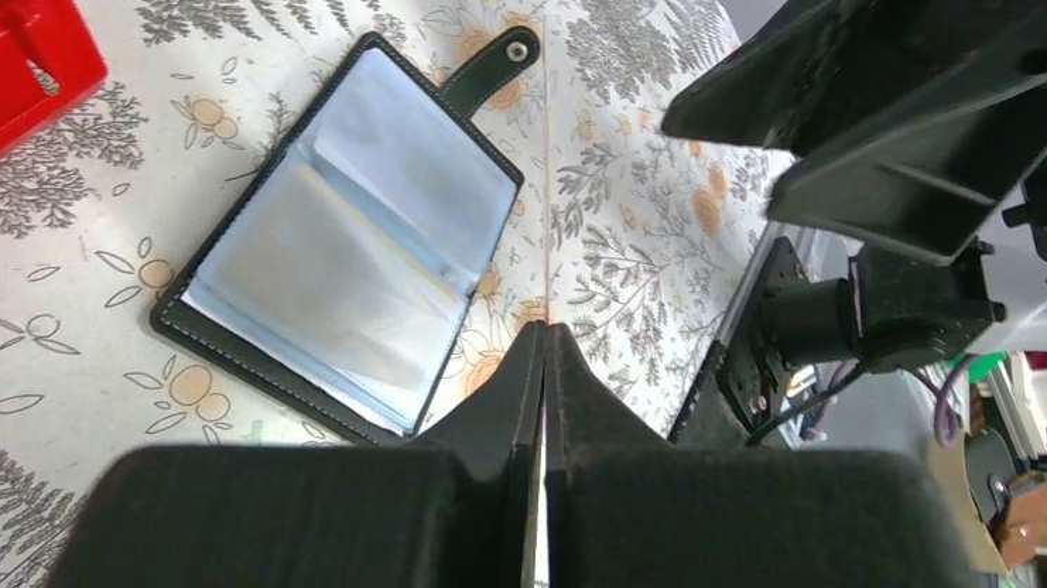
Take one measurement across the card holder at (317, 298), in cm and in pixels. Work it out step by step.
True size ≈ 10.1 cm
Edges: (279, 145), (488, 262)
Size in pixels = √((488 − 279)² + (262 − 145)²) = 240 px
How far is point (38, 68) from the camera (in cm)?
15.2
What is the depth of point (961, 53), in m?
0.20
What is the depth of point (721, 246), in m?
0.48
